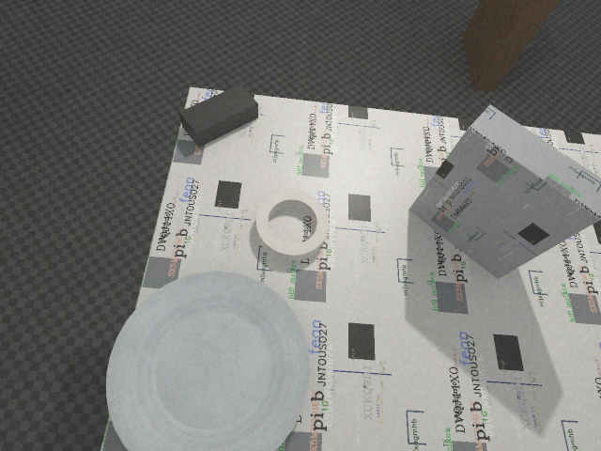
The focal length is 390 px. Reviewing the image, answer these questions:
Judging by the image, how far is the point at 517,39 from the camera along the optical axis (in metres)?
1.76

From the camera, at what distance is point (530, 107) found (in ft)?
6.61

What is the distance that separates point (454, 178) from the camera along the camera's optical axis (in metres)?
0.54

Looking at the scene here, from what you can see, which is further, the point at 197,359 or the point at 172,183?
the point at 172,183

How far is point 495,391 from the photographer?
544 millimetres

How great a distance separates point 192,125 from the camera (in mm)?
645

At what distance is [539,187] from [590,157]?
0.41 m

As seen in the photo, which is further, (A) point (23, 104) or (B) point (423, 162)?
(A) point (23, 104)

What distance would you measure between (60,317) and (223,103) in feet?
3.54

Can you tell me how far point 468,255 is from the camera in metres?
0.63

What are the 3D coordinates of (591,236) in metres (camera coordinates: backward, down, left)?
(-0.675, 0.019, -0.499)

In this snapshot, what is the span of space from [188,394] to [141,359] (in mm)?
76

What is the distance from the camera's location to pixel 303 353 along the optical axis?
51.9cm

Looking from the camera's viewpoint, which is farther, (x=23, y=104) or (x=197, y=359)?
(x=23, y=104)

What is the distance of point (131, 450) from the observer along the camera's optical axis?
45.1cm

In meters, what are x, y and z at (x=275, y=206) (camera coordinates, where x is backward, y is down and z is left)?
(-0.615, -0.030, 0.039)

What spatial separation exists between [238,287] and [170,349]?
4.69 inches

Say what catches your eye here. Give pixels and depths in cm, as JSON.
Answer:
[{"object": "block", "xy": [219, 115], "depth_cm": 66.0}, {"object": "plate", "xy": [208, 367], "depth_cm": 51.6}, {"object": "box", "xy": [507, 194], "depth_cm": 50.0}]
